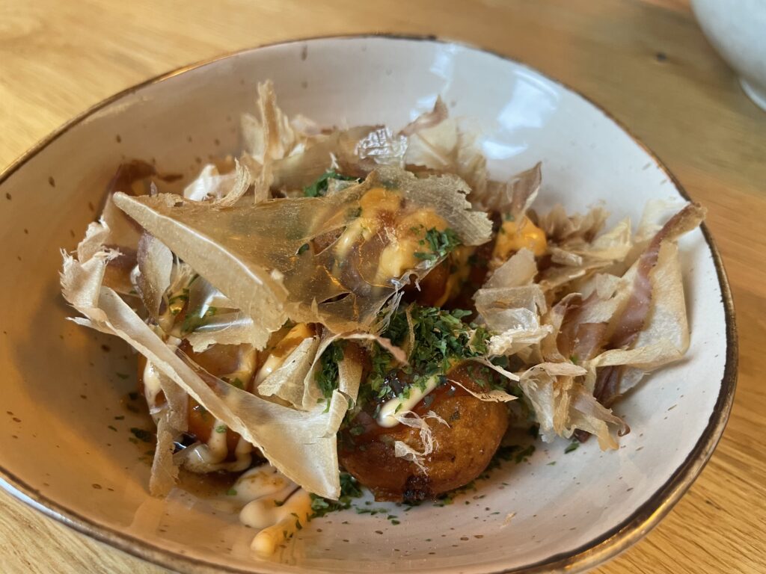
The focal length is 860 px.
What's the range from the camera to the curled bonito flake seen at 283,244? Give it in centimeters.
18.0 centimeters.

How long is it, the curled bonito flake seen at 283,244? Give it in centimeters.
7.7 centimeters.

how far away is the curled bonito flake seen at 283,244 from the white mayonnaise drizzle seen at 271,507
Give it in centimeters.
5.6 centimeters.

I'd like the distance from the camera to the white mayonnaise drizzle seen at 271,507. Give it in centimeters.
18.3 centimeters.

